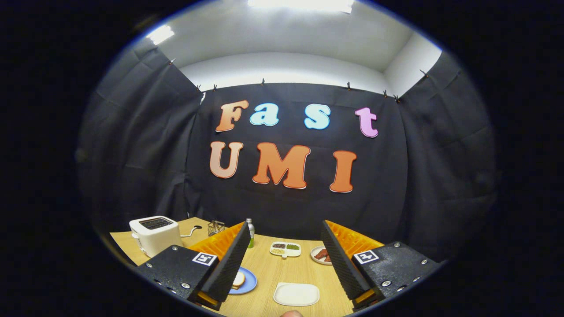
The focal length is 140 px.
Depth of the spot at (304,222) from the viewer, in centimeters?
It's about 87.1 cm away.
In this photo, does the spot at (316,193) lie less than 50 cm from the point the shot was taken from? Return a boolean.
False
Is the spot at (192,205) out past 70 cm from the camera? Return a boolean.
True
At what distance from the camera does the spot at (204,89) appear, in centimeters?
Looks like 138.0 cm.
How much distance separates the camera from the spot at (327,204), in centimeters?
Somewhere near 87.1 cm.
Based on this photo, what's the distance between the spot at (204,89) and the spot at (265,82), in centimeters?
Estimated: 83.0 cm.
